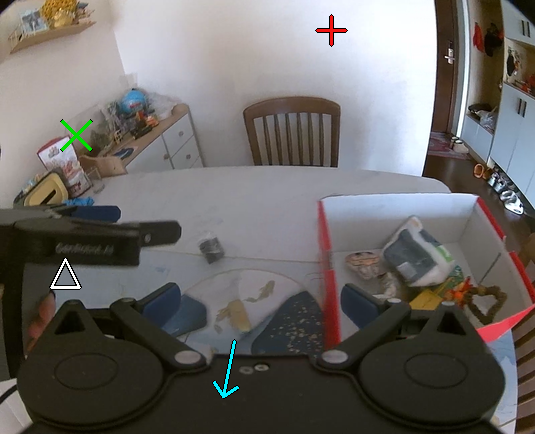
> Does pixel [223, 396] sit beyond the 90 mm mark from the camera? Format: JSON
{"answer": false}
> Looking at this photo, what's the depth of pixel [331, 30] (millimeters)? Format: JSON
{"answer_mm": 816}
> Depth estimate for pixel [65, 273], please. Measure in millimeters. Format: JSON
{"answer_mm": 445}
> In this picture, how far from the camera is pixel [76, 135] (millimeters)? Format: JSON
{"answer_mm": 763}
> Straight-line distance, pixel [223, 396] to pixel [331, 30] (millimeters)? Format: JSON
{"answer_mm": 1237}
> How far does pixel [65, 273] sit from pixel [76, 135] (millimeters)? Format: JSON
{"answer_mm": 654}
